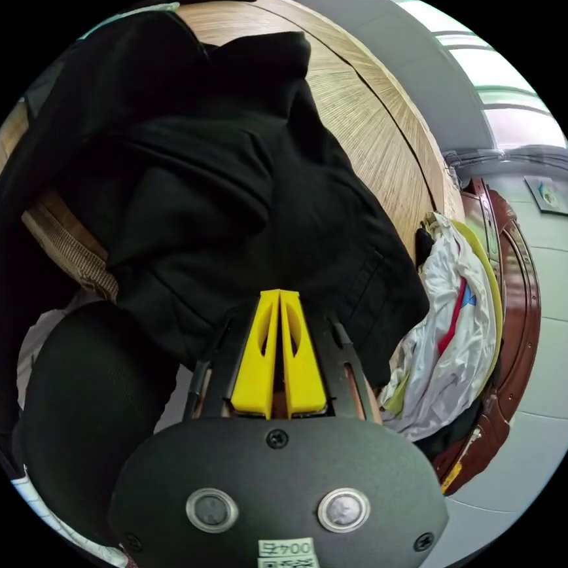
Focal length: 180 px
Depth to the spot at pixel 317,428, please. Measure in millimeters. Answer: 43 millimeters
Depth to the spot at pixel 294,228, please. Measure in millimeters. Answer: 184 millimeters
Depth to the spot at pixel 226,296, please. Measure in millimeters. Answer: 144 millimeters
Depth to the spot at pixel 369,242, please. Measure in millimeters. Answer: 234 millimeters
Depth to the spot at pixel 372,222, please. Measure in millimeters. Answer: 234 millimeters
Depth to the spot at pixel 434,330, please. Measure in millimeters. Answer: 339 millimeters
